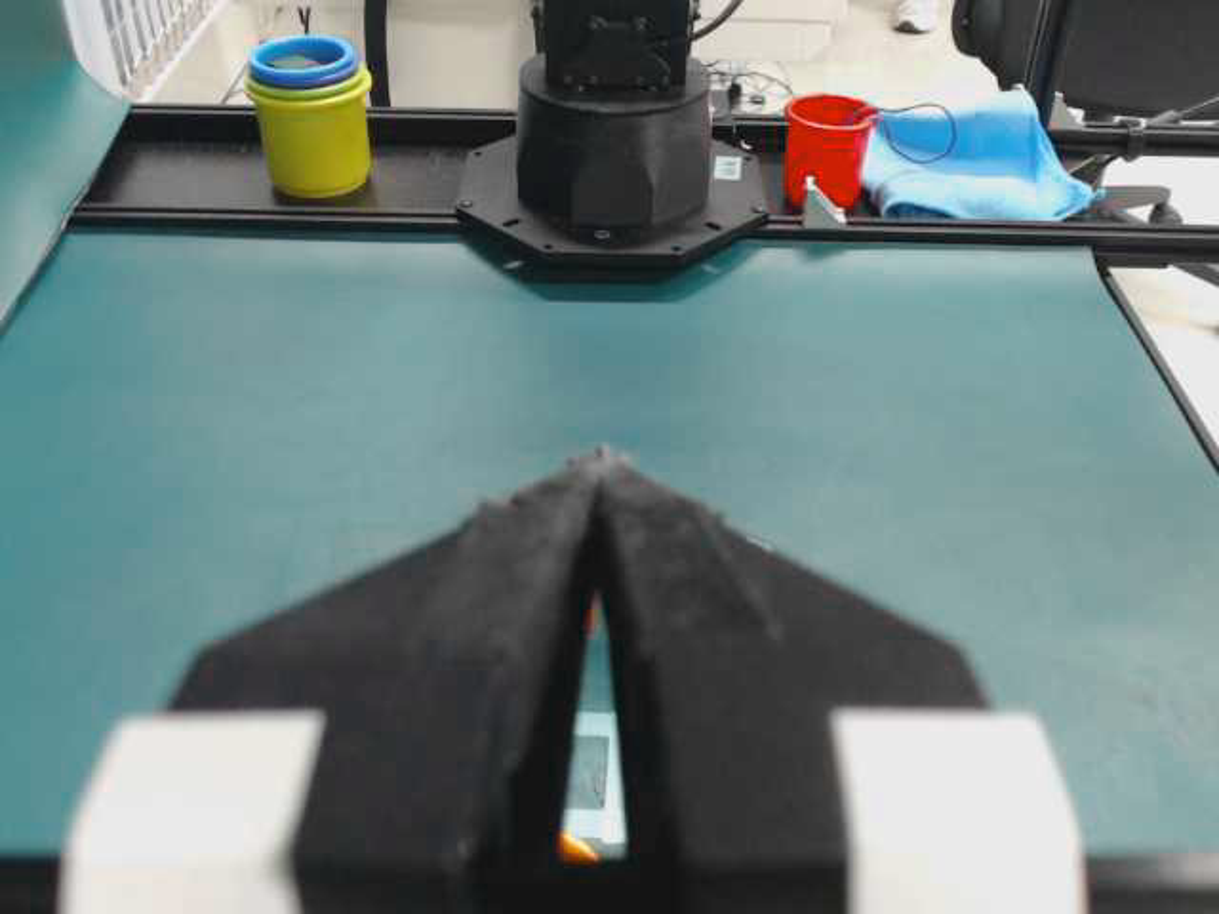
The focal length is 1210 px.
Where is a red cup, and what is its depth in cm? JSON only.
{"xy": [829, 141], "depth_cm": 85.6}
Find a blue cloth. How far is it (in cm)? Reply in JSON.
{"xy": [962, 164], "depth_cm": 92.4}
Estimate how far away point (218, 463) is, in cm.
61.2
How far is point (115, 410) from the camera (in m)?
0.65
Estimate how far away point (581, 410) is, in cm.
65.9
